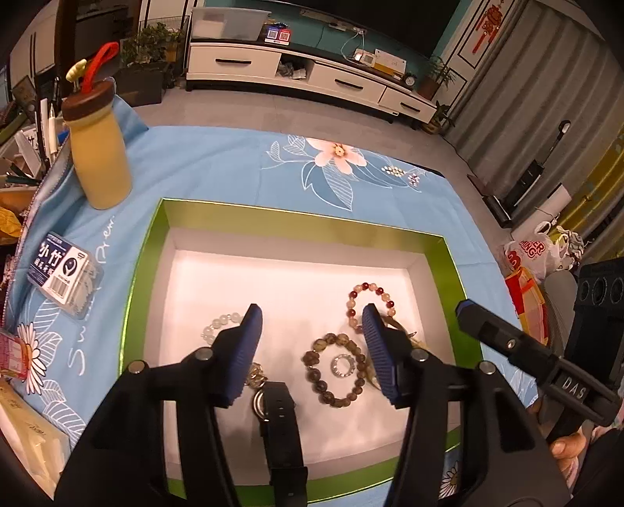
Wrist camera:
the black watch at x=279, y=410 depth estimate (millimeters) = 132
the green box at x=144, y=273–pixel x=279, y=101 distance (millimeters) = 1657
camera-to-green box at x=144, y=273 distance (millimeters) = 133
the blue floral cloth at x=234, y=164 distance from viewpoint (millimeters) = 300
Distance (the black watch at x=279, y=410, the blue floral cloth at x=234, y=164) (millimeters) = 289
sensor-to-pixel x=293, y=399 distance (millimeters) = 170
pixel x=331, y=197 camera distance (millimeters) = 324
